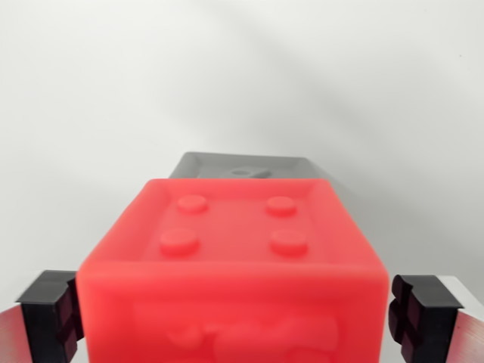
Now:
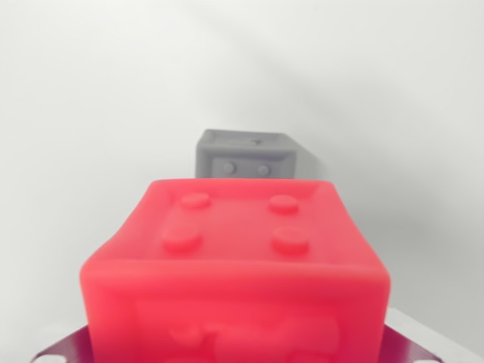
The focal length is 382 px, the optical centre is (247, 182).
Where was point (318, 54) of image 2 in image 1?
[361, 35]
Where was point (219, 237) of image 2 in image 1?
moved
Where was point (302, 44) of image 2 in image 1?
[335, 20]
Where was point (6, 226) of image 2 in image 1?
out of view
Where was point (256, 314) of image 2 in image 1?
moved
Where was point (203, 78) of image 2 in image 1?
[180, 73]
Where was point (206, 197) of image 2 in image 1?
moved
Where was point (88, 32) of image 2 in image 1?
out of view
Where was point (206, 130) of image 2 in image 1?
[188, 153]
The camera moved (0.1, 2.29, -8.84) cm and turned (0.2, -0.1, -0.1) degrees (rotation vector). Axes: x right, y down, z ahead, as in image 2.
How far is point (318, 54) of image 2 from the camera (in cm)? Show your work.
In image 1: (361, 35)
Lens distortion: small
Without the rotation = (361, 35) rotated by (-0.2, 0.1, 0.1) degrees = (362, 37)
Shift in x = 362 - 318 = 44 px
Pixels from centre = 362 - 247 = 115 px
Depth = (focal length * move right - pixels from centre * move ahead) / shift = (382 * 0.1 - 115 * (-8.84)) / 44 = (38.2 - (-1016.6)) / 44 = 1054.8 / 44 = 24.0 cm
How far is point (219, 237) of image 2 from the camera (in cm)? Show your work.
In image 1: it moved, so can't triangulate
Estimated depth ~ 8.4 cm
